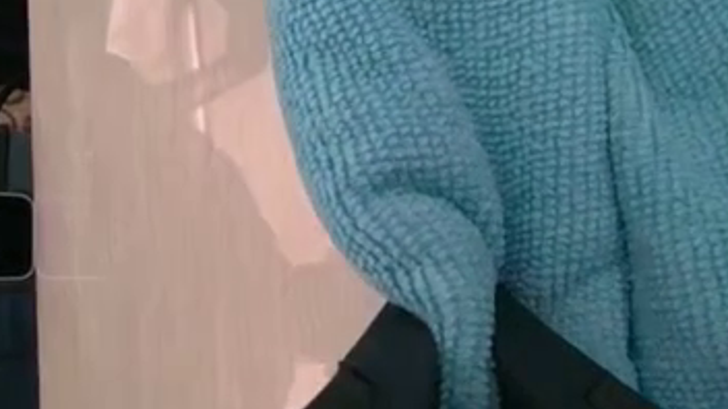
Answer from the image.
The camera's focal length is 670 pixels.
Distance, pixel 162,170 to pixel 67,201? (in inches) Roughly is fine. 4 inches
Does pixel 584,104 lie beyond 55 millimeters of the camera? yes
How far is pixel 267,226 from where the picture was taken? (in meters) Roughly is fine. 0.20 meters
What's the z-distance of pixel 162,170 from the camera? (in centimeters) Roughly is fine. 26 centimeters
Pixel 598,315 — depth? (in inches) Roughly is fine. 4 inches
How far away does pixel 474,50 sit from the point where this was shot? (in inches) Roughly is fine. 5 inches
